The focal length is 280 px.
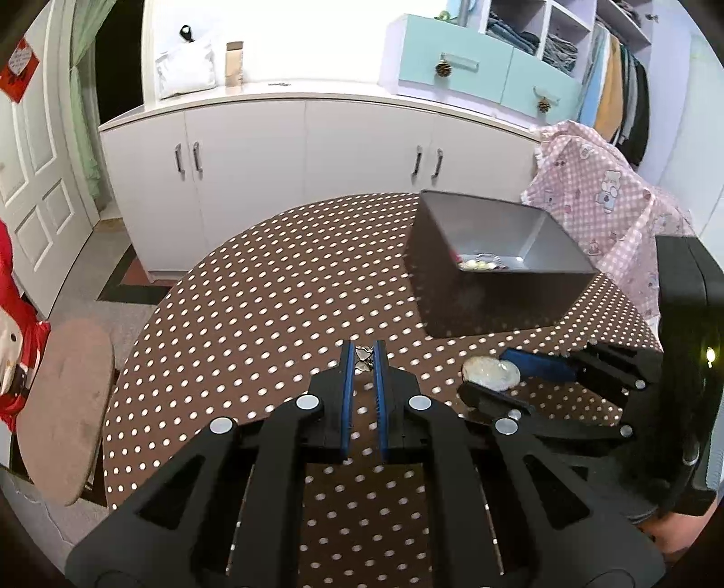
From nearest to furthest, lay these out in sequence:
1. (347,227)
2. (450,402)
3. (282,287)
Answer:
(450,402)
(282,287)
(347,227)

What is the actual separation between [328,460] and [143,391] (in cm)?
14.9

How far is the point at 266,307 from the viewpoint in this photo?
7.64 inches

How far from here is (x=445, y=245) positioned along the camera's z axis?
164 mm

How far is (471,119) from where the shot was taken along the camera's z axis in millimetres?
704

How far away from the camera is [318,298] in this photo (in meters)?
0.206

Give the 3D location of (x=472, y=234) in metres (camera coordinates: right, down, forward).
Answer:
(0.101, -0.042, 0.245)

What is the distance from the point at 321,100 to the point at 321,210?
0.545 meters

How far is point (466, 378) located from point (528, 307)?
0.073 meters

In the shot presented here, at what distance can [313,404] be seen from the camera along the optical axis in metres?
0.077

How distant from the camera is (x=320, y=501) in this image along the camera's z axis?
0.108 metres

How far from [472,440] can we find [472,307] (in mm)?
118

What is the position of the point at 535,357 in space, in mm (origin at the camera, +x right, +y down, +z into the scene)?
(114, 52, 156)

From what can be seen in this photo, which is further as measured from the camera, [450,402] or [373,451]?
[450,402]

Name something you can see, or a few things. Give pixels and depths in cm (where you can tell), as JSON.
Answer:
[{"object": "pendant", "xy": [486, 373], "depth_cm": 16.4}, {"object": "small silver trinket", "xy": [362, 354]}, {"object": "box", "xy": [492, 298], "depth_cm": 16.8}, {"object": "pink checked cloth", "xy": [602, 212]}, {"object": "round stool", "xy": [63, 407]}]

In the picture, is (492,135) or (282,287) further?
(492,135)

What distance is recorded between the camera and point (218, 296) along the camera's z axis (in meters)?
0.194

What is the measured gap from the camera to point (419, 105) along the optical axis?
0.673m
